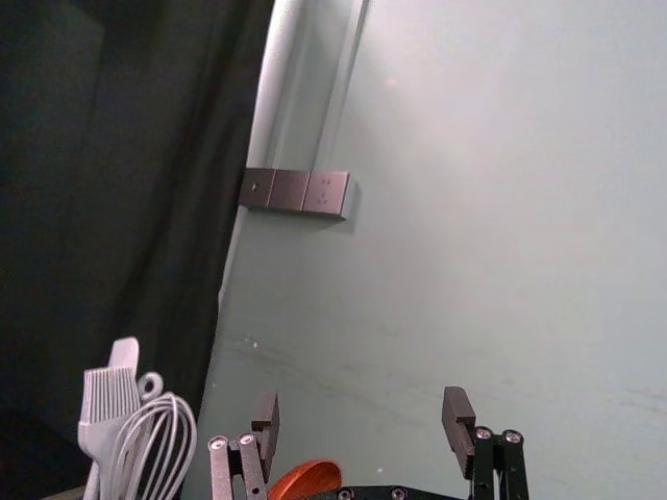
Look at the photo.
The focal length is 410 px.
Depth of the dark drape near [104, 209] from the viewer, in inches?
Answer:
Maybe 29.3 inches.
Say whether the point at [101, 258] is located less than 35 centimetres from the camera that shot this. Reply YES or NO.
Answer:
NO.
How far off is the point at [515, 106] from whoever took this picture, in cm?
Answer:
The camera is 69.3 centimetres from the point at [515, 106].
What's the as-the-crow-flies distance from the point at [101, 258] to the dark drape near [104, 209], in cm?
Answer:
Somewhere around 9.0 centimetres.
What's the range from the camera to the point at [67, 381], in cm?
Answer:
It's roughly 73.5 centimetres from the lens.
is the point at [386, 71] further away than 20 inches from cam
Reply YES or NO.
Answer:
YES.
